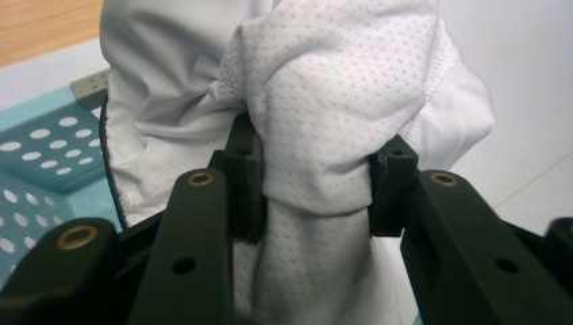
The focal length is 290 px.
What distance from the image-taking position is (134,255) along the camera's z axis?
0.068 meters

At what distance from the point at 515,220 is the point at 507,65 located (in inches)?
6.61

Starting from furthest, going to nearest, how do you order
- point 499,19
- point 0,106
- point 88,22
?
point 499,19 > point 88,22 > point 0,106

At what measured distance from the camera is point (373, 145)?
80mm

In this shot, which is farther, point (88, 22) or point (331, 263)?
point (88, 22)

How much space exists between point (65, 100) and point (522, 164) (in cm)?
37.3

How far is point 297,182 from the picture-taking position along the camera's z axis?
0.261 feet

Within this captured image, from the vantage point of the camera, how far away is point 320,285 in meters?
0.086

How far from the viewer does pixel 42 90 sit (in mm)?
228

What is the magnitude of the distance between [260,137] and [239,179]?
0.015 m

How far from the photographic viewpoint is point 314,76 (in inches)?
2.94

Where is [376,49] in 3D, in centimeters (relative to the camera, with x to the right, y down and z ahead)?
(2.3, -2.9, 7.6)

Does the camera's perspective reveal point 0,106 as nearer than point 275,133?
No

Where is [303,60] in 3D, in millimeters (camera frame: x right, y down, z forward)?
(4, -26, 75)

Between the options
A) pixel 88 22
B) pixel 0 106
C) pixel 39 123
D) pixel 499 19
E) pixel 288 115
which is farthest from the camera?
pixel 499 19

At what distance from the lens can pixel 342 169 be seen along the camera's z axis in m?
0.079

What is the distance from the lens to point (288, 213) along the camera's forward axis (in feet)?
0.273

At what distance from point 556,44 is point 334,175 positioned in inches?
16.35

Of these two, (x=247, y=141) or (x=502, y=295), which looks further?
(x=247, y=141)

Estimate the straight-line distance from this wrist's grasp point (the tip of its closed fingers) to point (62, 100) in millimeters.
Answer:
131

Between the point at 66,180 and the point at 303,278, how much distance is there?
0.194 meters

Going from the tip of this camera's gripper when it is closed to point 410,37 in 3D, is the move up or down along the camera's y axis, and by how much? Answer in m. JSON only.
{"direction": "up", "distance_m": 0.029}

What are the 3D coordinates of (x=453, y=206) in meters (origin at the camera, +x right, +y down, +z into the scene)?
(0.040, 0.010, 0.069)

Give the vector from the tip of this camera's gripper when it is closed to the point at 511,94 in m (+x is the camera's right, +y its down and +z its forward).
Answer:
(0.232, -0.068, 0.199)

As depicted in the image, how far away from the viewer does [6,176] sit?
0.535 ft

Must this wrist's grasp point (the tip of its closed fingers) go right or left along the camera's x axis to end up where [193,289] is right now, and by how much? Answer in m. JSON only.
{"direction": "left", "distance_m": 0.020}

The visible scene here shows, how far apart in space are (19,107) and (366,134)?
172mm
